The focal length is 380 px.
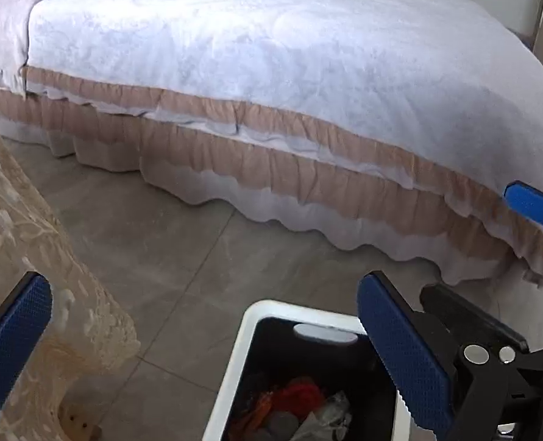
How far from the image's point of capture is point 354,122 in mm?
641

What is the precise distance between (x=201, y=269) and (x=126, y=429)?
0.380m

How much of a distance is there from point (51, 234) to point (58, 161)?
2.979ft

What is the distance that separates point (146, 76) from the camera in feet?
2.350

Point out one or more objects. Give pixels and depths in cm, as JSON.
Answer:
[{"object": "white bin", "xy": [230, 382], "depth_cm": 36.0}, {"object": "floor", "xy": [175, 248], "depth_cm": 83.6}, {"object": "trash", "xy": [291, 422], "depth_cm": 50.0}]

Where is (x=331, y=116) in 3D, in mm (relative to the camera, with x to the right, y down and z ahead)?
(112, -183, 649)

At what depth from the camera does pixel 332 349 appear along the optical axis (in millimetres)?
471

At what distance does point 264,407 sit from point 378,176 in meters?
0.458

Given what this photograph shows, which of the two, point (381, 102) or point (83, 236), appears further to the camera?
point (83, 236)

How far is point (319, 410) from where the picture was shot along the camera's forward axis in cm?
50.6

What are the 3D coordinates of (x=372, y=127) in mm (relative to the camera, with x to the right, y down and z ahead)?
(183, -158, 634)

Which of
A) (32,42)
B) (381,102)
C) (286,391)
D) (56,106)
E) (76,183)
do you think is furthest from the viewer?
(76,183)

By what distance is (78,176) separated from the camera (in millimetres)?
965

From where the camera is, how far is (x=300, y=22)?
0.604m

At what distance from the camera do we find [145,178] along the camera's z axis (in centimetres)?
93.9

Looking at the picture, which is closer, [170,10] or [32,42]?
[170,10]

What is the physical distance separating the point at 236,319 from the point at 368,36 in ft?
1.906

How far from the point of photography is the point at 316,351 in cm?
48.1
